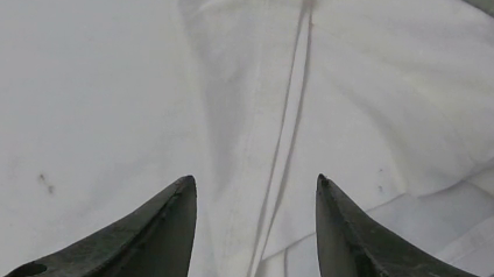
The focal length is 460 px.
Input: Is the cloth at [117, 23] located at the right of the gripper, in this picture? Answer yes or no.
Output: No
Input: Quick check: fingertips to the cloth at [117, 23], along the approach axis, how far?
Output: 155 millimetres or so.
